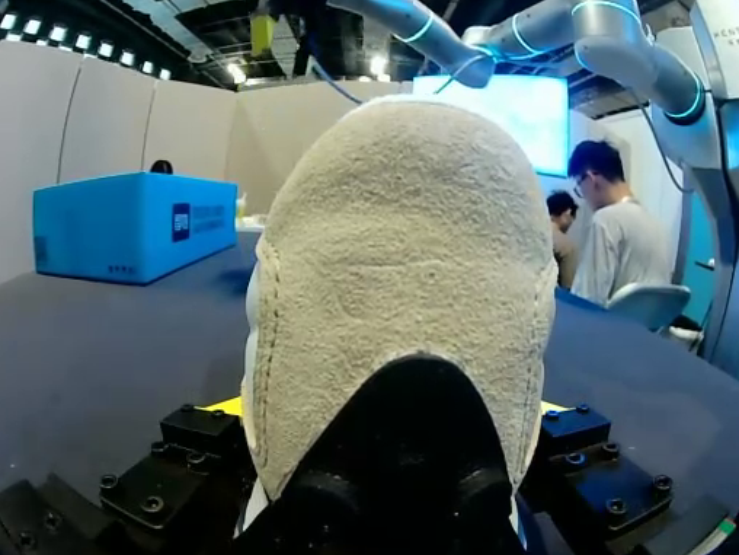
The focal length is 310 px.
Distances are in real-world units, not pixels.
- distance point (501, 209) to point (488, 91): 201.7 centimetres
- line length point (431, 104) to point (450, 66): 70.6 centimetres
- point (450, 66) depth: 57.9 centimetres
- more distant: point (488, 91) or point (165, 335): Point (488, 91)
- dist point (333, 236) to point (165, 335): 22.0 centimetres
- closest between point (333, 236) and point (197, 107): Point (333, 236)
- estimated depth of point (501, 209): 6.2 centimetres
